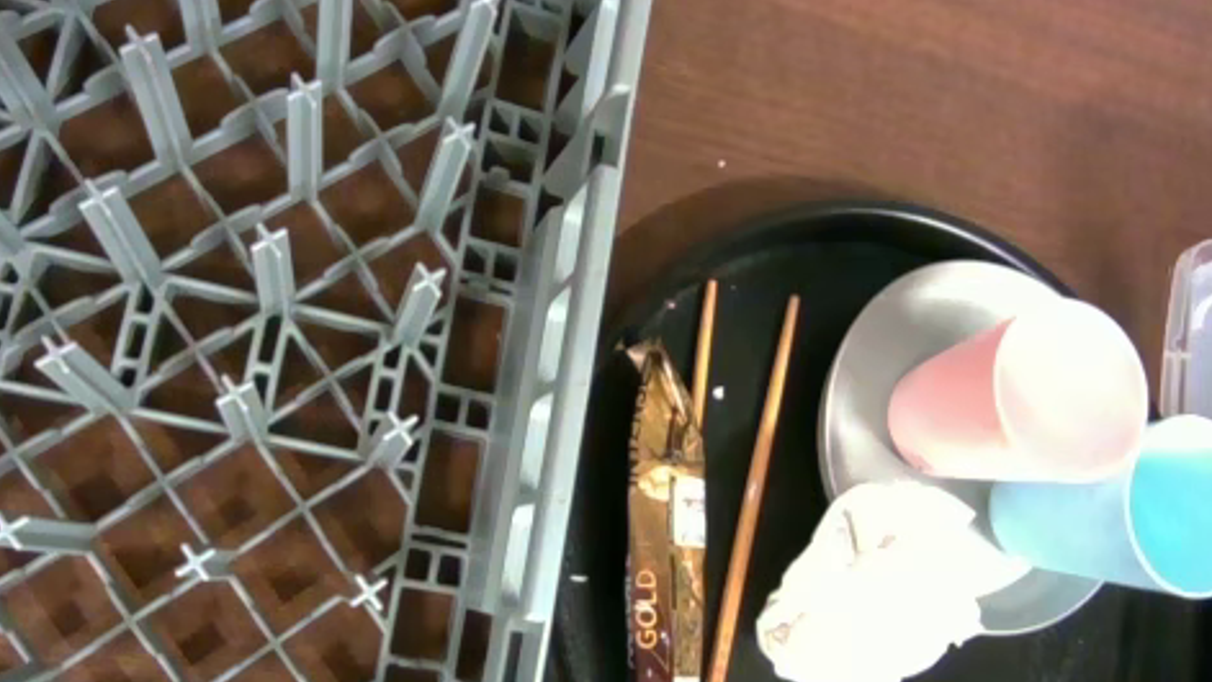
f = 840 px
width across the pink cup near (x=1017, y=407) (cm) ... 6.7
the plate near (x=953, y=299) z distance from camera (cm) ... 41.9
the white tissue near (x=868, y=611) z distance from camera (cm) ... 35.2
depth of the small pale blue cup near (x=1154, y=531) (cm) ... 36.3
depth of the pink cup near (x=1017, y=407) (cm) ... 33.7
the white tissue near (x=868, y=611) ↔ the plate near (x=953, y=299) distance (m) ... 0.175
